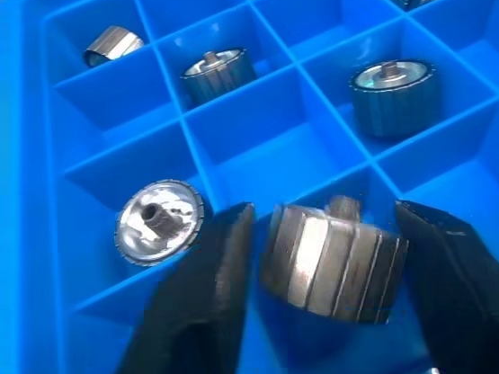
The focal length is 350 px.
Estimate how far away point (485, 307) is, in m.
0.061
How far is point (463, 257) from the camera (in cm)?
7.1
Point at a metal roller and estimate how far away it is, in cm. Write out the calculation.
Pixel: (222, 72)
Endpoints: (185, 87), (248, 58)
Size in the image = √((248 - 185)² + (87 - 58)²) = 69 px
Physical size ≈ 3.3 cm
Distance = focal length × physical size / size in the image = 350 × 3.3 / 69 = 16.7 cm
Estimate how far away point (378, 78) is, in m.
0.142
